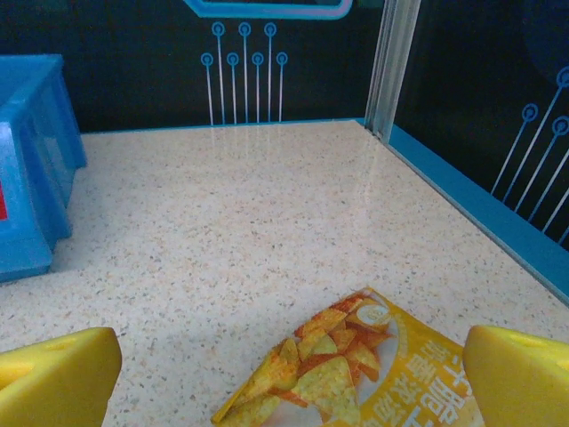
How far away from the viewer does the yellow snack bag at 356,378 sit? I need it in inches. Approximately 6.8 in.
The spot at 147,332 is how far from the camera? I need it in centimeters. 22.3 cm from the camera.
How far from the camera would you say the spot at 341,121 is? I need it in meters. Looks like 0.556 m.
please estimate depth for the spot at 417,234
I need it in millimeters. Somewhere near 322 mm.
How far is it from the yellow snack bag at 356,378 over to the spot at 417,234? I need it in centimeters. approx 18.4 cm
